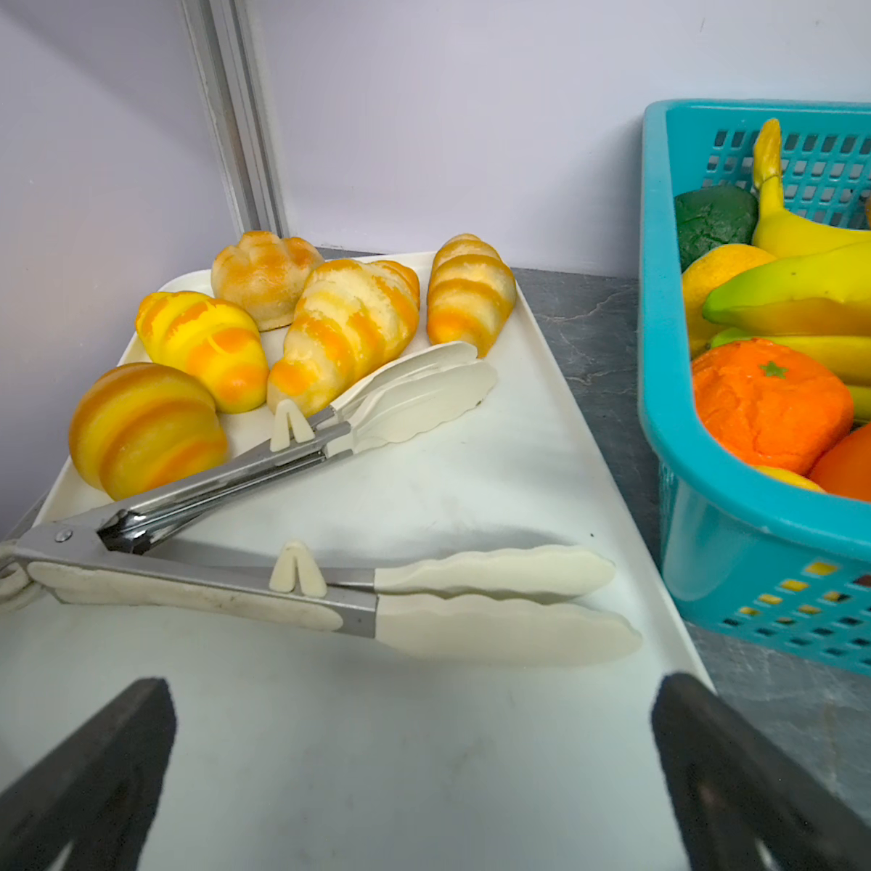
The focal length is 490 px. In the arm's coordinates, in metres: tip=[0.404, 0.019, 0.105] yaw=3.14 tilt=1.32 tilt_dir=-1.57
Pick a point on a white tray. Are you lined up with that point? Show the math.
White tray: pixel (353, 754)
Where the gripper would land, going straight down: (408, 832)
Offset right in the picture ≈ -0.018 m
Offset up in the picture ≈ 0.021 m
Picture right, in the arm's axes = (cos(yaw), sin(yaw)) = (cos(3.14), sin(3.14)) = (-1.000, 0.002)
Picture up, in the arm's axes = (-sin(yaw), cos(yaw)) = (-0.002, -1.000)
Move = offset right × picture right + offset up × picture up = -0.018 × (-1.000, 0.002) + 0.021 × (-0.002, -1.000) = (0.018, -0.021) m
Goal = tip + move = (0.404, 0.019) + (0.018, -0.021) = (0.422, -0.002) m
Length of the move = √(0.018² + (-0.021)²) = 0.028 m
Lined up (within 0.02 m)? 0.028 ≥ 0.02, so no
